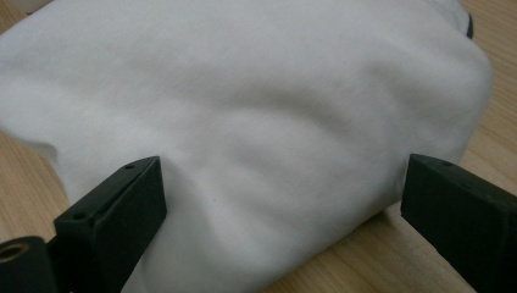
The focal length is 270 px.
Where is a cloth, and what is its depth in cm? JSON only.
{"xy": [274, 133], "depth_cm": 7.8}
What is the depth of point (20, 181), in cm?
12.5
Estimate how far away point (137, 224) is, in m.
0.069
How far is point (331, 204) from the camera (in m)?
0.086
